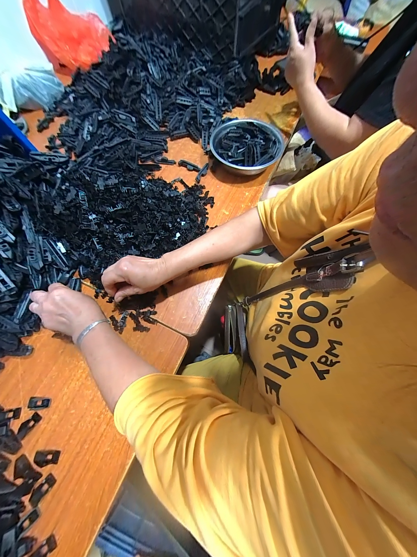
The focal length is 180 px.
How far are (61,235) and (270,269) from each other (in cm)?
52.0

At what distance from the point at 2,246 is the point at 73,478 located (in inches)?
17.44

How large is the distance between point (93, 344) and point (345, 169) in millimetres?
428

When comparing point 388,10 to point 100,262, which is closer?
point 100,262

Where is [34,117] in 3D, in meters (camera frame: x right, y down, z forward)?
(-0.636, -0.587, 0.643)

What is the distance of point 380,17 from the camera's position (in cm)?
130.1

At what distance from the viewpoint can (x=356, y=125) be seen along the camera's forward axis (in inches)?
17.10

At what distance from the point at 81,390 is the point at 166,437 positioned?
0.871 feet

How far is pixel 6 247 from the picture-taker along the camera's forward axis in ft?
1.149

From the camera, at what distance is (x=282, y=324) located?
27.6 cm

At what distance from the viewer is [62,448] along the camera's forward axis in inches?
12.49

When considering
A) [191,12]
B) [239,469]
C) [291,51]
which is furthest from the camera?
[191,12]

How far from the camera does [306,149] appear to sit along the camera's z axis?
65.7 centimetres

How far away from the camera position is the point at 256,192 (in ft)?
1.697

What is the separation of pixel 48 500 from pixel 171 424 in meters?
0.318

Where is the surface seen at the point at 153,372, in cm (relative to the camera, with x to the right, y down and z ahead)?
(-8.1, 13.7, 26.0)

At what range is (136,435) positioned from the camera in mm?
190

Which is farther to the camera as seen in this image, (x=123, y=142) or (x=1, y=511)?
(x=123, y=142)

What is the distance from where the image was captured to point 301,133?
2.262 ft

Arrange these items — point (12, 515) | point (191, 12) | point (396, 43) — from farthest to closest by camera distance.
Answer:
point (191, 12) → point (396, 43) → point (12, 515)

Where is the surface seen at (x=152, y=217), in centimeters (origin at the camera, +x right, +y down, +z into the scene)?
(-12.8, -14.1, 40.4)

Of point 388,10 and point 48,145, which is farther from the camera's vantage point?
point 388,10

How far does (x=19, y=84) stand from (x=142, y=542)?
1501mm
